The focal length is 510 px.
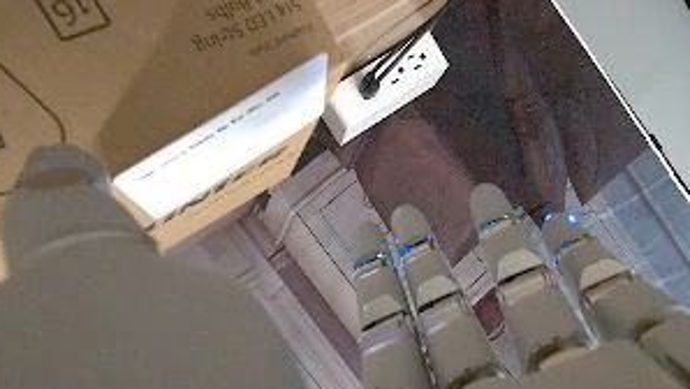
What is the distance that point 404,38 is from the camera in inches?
23.07

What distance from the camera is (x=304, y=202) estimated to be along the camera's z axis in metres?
0.61

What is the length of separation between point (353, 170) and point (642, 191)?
1.262 feet

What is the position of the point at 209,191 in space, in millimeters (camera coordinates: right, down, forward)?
(-63, 0, 258)

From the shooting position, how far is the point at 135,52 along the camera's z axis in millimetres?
199

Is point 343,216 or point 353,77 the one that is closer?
point 353,77

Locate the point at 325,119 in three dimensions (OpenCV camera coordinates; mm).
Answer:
(-19, -78, 613)

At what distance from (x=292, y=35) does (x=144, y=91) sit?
61mm

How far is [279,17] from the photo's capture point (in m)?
0.22

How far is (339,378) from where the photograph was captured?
1.896 feet

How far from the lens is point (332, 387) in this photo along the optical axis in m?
0.58

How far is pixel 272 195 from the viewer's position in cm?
61.3

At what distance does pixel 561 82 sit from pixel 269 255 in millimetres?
424

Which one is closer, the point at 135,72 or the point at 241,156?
the point at 135,72

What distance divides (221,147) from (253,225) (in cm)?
39.7

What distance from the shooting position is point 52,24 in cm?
19.3

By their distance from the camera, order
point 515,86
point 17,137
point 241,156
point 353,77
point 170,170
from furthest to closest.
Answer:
point 515,86 → point 353,77 → point 241,156 → point 170,170 → point 17,137

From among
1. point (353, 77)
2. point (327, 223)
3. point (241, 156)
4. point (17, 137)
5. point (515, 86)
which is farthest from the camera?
point (515, 86)

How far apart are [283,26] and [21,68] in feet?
0.30

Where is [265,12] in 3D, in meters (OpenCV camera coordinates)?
(-0.030, -0.066, 0.219)

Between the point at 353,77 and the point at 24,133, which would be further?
the point at 353,77

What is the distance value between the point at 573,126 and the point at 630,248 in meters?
0.17

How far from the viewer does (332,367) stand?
580mm
